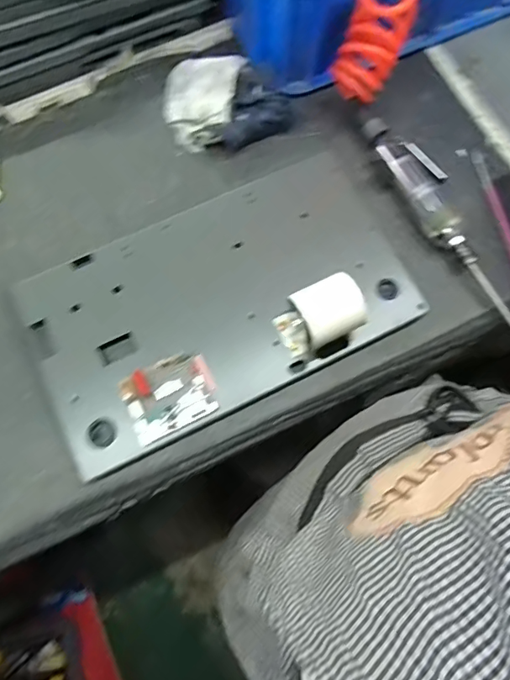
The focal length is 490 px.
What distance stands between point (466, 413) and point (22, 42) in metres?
0.676

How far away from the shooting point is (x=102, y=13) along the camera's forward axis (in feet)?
2.024

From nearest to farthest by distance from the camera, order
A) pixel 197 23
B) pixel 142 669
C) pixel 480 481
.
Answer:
pixel 480 481 < pixel 197 23 < pixel 142 669

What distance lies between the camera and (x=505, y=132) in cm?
64.5

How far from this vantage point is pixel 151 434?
0.517 meters

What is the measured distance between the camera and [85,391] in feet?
1.732

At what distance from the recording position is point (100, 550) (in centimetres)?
111.3

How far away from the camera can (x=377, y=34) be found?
1.733ft

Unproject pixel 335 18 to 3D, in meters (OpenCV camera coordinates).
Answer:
(0.094, -0.374, 0.560)

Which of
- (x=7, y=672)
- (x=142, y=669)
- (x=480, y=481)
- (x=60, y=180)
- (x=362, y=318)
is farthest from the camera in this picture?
(x=142, y=669)

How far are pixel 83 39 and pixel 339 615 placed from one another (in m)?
0.711

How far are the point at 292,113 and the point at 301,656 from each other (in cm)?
61.8

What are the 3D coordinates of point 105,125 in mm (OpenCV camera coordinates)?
(-191, -273, 620)

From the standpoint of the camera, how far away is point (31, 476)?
0.513 m

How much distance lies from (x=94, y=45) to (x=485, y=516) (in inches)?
27.86

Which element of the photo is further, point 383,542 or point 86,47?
point 86,47

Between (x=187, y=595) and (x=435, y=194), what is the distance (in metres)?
1.018

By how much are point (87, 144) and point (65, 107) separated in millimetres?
79

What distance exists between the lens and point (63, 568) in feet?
3.466

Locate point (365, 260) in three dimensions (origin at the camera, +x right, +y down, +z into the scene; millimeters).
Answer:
(130, -93, 575)

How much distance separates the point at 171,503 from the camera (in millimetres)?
1296

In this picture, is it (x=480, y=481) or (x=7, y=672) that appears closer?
(x=480, y=481)

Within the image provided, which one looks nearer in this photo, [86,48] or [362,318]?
[362,318]
